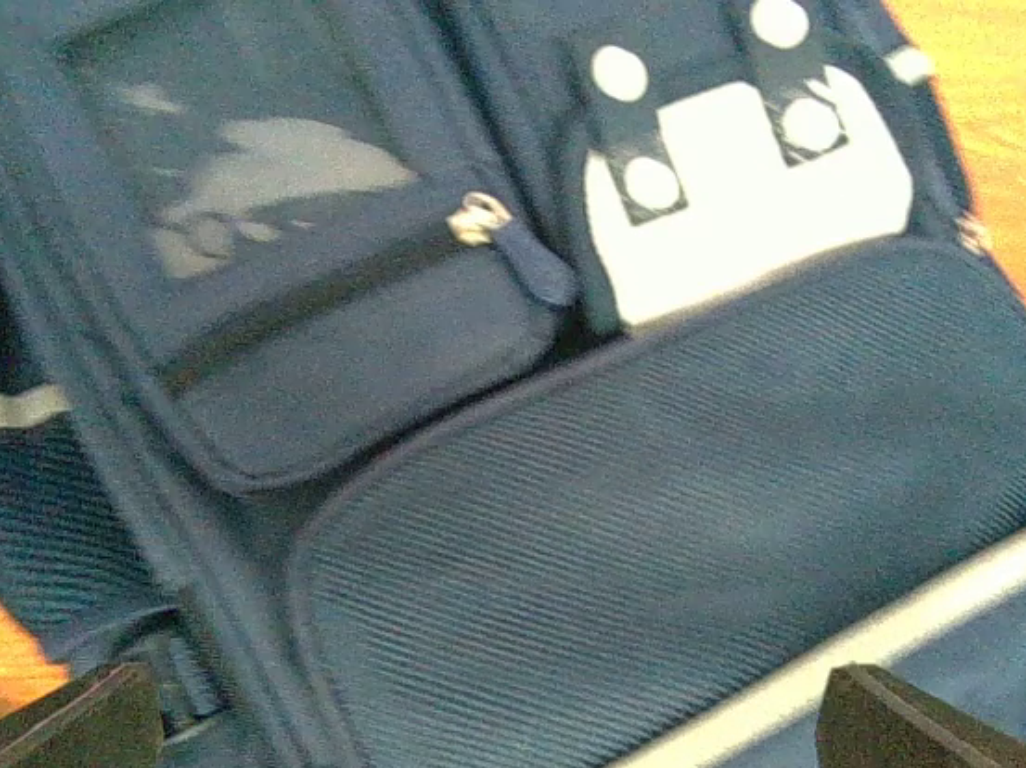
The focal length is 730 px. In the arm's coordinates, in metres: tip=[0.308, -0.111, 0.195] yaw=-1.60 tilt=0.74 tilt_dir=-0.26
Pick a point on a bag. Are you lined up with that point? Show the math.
Bag: at (492, 574)
Where the gripper would land if it went straight down: (416, 687)
Gap right in the image ≈ 0.018 m
Gap up in the image ≈ 0.028 m
Image right, in the arm's axes = (cos(yaw), sin(yaw)) = (cos(-1.60), sin(-1.60)) = (-0.029, -1.000)
Image up, in the arm's axes = (-sin(yaw), cos(yaw)) = (1.000, -0.029)
Move = gap right × image right + gap up × image up = 0.018 × (-0.029, -1.000) + 0.028 × (1.000, -0.029) = (0.027, -0.019) m
New position = tip + move = (0.308, -0.111) + (0.027, -0.019) = (0.335, -0.130) m
Distance to move = √(0.027² + (-0.019)²) = 0.033 m
Lined up (within 0.02 m)? 0.033 ≥ 0.02, so no
